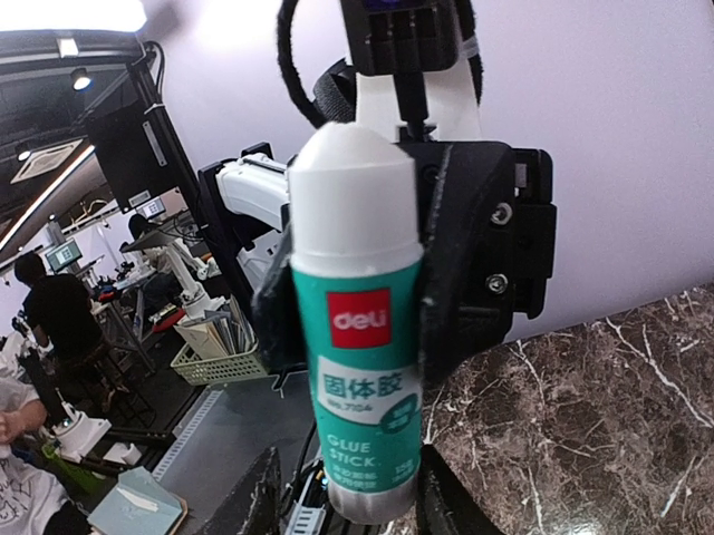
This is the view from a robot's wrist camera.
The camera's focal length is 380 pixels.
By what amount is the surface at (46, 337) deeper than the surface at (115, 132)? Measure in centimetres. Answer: 124.9 cm
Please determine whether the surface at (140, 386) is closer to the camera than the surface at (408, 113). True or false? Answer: false
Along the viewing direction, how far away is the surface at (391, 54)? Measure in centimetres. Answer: 11.0 cm
